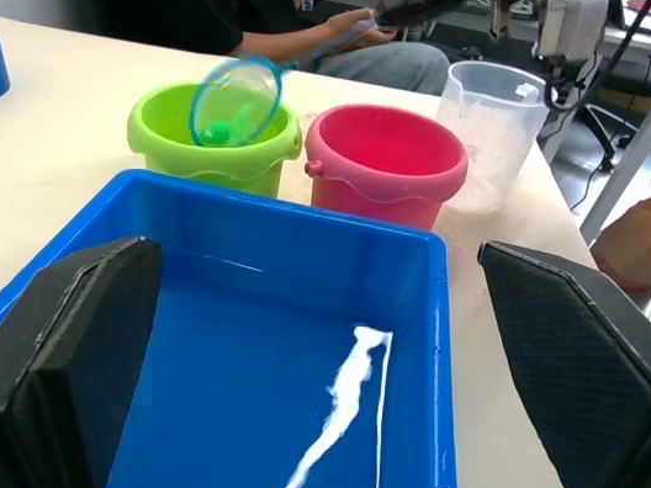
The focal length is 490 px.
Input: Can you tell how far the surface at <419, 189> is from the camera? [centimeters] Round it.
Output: about 29 centimeters
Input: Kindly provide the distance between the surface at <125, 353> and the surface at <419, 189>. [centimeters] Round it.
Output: about 24 centimeters
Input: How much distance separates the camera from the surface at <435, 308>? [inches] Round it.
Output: about 9 inches
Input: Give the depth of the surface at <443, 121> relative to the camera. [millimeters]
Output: about 394 millimeters
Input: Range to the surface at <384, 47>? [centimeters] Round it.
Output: about 94 centimeters
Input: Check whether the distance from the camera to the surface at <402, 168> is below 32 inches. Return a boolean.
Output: true
